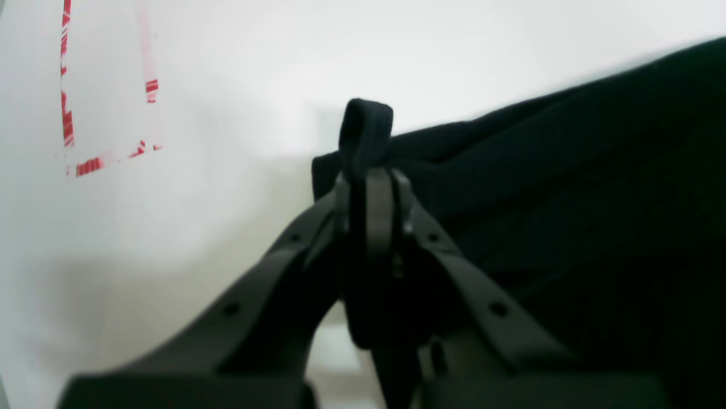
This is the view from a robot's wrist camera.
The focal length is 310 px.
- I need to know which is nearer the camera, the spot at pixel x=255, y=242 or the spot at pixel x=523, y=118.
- The spot at pixel x=523, y=118 is nearer.
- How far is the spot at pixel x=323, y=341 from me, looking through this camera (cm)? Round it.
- I'd say 14 cm.
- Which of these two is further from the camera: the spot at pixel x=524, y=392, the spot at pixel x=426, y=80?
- The spot at pixel x=426, y=80 is deeper.
